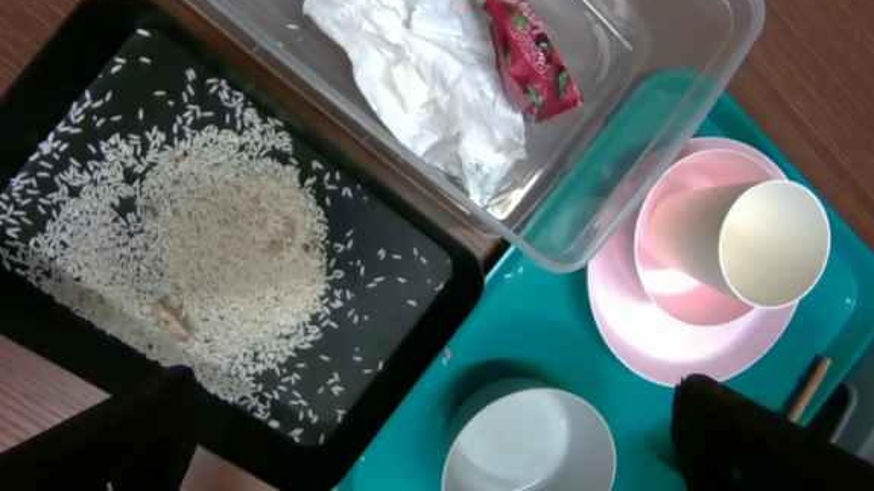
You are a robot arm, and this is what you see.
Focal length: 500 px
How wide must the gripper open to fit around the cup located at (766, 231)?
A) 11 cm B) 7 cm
B)
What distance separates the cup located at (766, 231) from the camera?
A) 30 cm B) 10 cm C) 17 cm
A)
